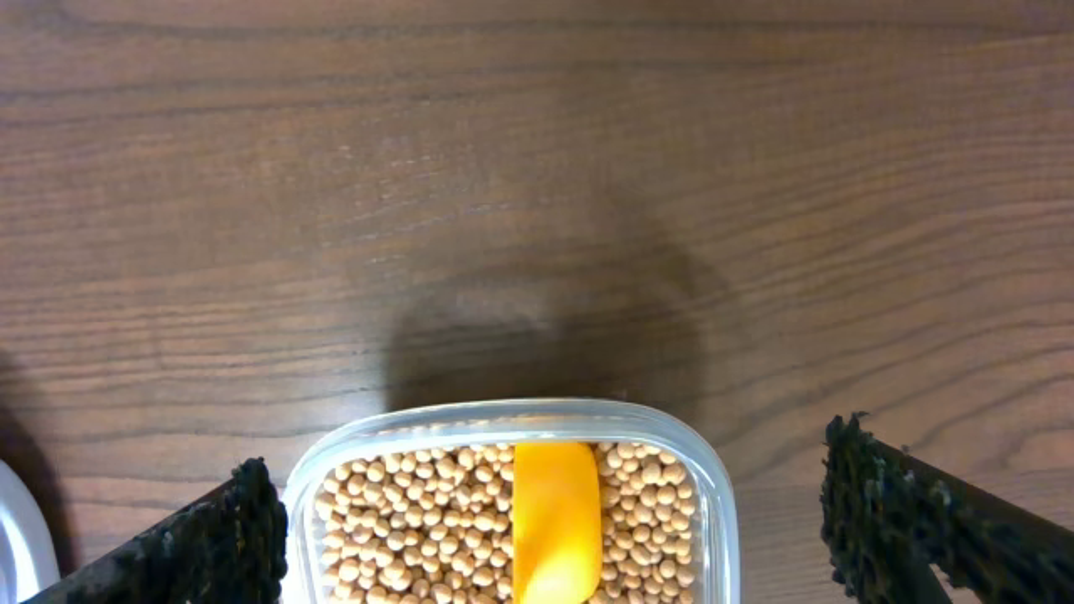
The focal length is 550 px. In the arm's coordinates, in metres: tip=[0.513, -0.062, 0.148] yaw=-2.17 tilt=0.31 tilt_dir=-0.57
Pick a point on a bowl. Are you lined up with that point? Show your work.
Bowl: pixel (583, 420)
Spot straight below the gripper: (537, 336)
Error right in the image ≈ 0.017 m
Error up in the image ≈ -0.015 m
Image right, in the arm's axes = (cos(yaw), sin(yaw)) = (cos(-2.17), sin(-2.17)) = (-0.564, -0.826)
Image up, in the arm's axes = (-sin(yaw), cos(yaw)) = (0.826, -0.564)
Move = error right * image right + error up * image up = 0.017 * (-0.564, -0.826) + (-0.015) * (0.826, -0.564) = (-0.022, -0.006) m
Goal = tip + move = (0.513, -0.062) + (-0.022, -0.006) = (0.491, -0.068) m
Distance to move = sqrt((-0.022)^2 + (-0.006)^2) = 0.023 m
Lined up (within 0.02 m)? 0.023 >= 0.02, so no
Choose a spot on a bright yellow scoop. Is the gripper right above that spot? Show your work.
Bright yellow scoop: pixel (557, 489)
Spot straight below the gripper: (537, 336)
Error right in the image ≈ 0.008 m
Error up in the image ≈ -0.040 m
Image right, in the arm's axes = (cos(yaw), sin(yaw)) = (cos(-2.17), sin(-2.17)) = (-0.564, -0.826)
Image up, in the arm's axes = (-sin(yaw), cos(yaw)) = (0.826, -0.564)
Move = error right * image right + error up * image up = 0.008 * (-0.564, -0.826) + (-0.040) * (0.826, -0.564) = (-0.038, 0.016) m
Goal = tip + move = (0.513, -0.062) + (-0.038, 0.016) = (0.475, -0.046) m
Distance to move = sqrt((-0.038)^2 + 0.016^2) = 0.041 m
Lined up (within 0.02 m)? 0.041 >= 0.02, so no
